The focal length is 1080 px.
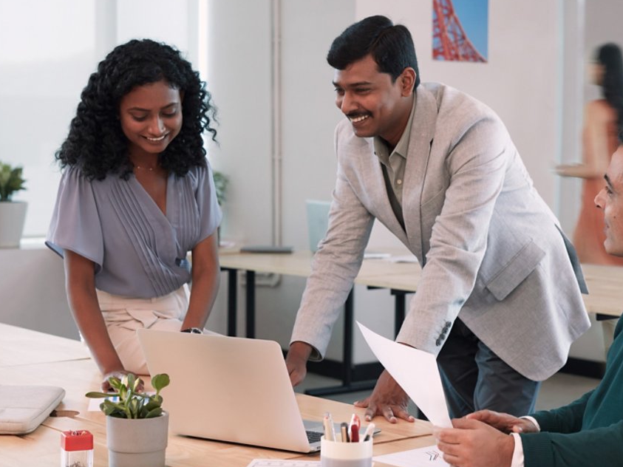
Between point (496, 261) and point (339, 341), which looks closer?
point (496, 261)

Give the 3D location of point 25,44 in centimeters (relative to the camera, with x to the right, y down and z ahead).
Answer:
(-161, -107, 623)

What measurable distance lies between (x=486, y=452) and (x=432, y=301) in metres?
0.60

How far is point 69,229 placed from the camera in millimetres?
2581

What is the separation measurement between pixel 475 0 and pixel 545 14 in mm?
511

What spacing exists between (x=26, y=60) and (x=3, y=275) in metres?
1.29

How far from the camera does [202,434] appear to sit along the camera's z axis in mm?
1918

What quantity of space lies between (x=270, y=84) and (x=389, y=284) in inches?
93.9

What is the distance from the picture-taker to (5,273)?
19.0 feet

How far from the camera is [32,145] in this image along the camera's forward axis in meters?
6.27

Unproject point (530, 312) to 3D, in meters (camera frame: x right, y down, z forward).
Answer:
(0.53, 0.19, 2.59)

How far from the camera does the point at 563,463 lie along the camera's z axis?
159 cm

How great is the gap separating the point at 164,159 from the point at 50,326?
347 cm

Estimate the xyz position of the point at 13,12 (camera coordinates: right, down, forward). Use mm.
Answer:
(-1665, -1241, 6189)

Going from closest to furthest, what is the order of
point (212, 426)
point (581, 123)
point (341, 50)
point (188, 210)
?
point (212, 426), point (341, 50), point (188, 210), point (581, 123)

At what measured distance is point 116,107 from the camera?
8.66ft

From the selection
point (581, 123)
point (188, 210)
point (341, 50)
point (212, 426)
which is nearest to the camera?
point (212, 426)

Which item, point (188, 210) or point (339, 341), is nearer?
point (188, 210)

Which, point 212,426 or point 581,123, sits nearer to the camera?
point 212,426

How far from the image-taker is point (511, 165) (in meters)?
2.60

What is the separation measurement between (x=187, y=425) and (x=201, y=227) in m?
0.95

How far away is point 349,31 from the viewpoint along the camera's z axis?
2.32 metres

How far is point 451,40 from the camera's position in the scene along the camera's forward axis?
19.4ft
